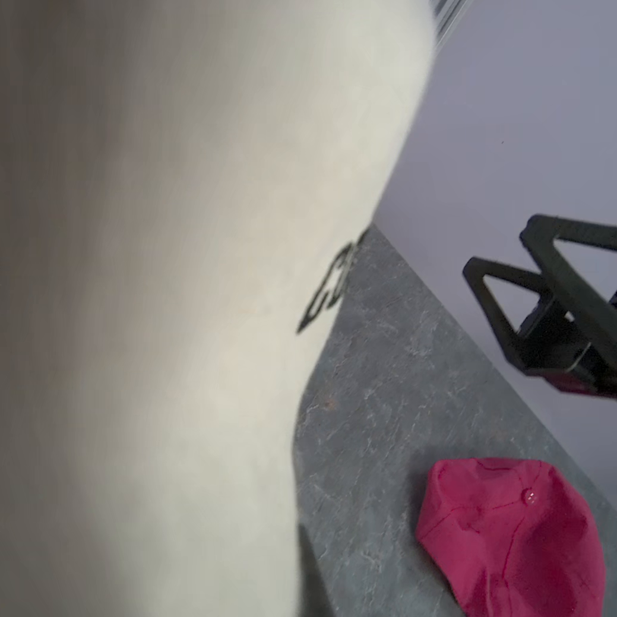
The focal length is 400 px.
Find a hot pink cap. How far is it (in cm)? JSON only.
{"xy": [508, 531], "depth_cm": 40.5}
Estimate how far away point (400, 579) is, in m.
0.36
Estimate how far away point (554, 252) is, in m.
0.18
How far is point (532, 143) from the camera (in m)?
0.54
